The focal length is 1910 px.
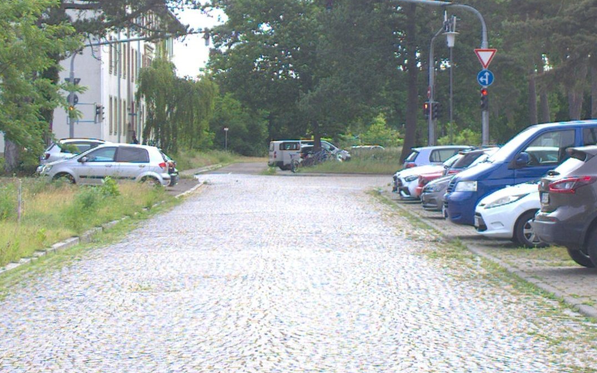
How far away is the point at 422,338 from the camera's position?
49.8ft

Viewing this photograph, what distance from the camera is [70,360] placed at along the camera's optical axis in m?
13.7

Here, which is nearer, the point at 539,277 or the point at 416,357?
the point at 416,357

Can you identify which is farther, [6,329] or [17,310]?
[17,310]

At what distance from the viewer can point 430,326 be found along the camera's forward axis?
1625 centimetres

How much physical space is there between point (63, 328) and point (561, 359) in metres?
4.45

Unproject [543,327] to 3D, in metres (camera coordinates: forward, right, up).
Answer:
(16.71, 2.13, -1.21)

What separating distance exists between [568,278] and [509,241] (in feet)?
20.6

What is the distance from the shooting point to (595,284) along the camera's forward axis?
22.1m

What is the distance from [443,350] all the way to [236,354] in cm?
158

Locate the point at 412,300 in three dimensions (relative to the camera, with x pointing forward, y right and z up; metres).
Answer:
(18.89, 1.12, -1.12)

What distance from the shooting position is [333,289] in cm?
2045

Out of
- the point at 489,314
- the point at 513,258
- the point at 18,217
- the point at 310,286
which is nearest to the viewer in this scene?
the point at 489,314

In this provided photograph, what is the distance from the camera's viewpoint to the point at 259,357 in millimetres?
13695

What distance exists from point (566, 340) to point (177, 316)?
3602 mm

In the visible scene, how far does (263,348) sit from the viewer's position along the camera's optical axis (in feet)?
47.1

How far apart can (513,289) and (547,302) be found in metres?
1.71

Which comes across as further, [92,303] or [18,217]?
[18,217]

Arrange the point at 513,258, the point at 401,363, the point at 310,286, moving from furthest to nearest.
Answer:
the point at 513,258 → the point at 310,286 → the point at 401,363

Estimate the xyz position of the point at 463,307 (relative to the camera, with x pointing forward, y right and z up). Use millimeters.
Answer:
(18311, 1577, -1149)

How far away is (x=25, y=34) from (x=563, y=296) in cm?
3778

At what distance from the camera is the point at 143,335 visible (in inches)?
611

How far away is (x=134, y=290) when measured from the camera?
67.2ft
